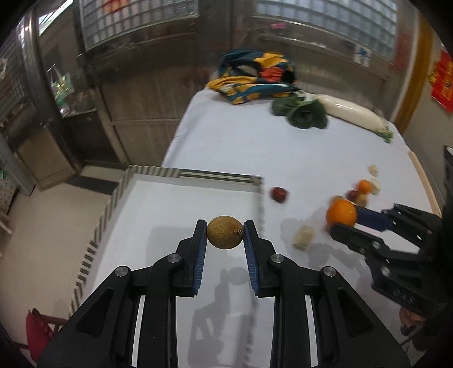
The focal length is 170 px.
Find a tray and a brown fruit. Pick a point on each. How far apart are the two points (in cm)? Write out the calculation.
Tray: pixel (181, 172), depth ~ 27.5 cm
Brown fruit: pixel (225, 232), depth ~ 10.9 cm
Gap across the image ~ 8.6 cm
Depth gap = 27.5 - 10.9 = 16.6 cm
Distance = sqrt(gap across the image**2 + depth gap**2) = sqrt(8.6**2 + 16.6**2) = 18.7 cm
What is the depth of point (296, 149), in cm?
34.7
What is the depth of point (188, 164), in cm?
31.9
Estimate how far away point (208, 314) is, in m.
0.163
